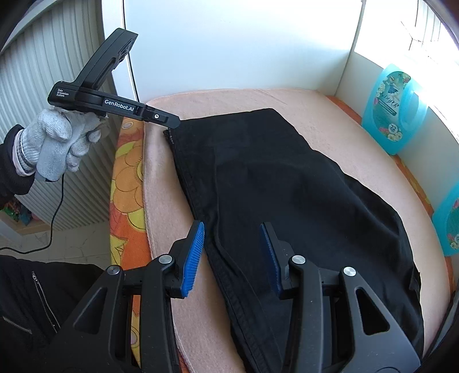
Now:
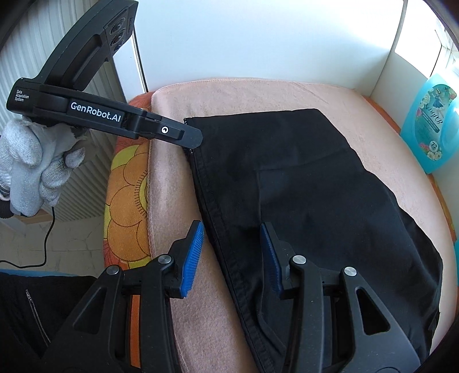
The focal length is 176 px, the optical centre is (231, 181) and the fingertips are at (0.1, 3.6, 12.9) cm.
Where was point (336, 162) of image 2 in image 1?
[283, 146]
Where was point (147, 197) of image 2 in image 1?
[143, 175]
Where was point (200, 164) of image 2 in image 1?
[179, 151]
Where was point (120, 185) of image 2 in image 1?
[123, 166]
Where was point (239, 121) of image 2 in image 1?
[207, 121]
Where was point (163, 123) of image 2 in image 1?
[155, 112]
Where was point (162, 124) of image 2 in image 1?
[155, 113]
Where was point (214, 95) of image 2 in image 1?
[190, 104]
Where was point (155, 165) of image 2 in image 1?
[148, 154]
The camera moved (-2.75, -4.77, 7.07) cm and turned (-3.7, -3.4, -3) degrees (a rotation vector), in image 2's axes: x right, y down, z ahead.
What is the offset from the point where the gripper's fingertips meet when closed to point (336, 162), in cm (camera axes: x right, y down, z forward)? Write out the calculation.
Same point in image 1: (283, 146)
Lens distortion: too large to triangulate
Estimated depth ≈ 18.1 cm
Right of the camera ≈ 12.4 cm
Down from the camera ≈ -2.3 cm
Offset = (right, down, depth) − fingertips = (12.4, -2.3, 18.1) − (0.1, 3.6, 12.9) = (12.3, -5.9, 5.2) cm
Between the fingers? no
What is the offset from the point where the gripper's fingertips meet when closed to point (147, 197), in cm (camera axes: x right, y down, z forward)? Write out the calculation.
Same point in image 1: (143, 175)
Lens distortion: too large to triangulate
Estimated depth ≈ 15.0 cm
Right of the camera ≈ -7.7 cm
Down from the camera ≈ 1.4 cm
Offset = (right, down, depth) − fingertips = (-7.7, 1.4, 15.0) − (0.1, 3.6, 12.9) = (-7.8, -2.2, 2.1) cm
Between the fingers? no
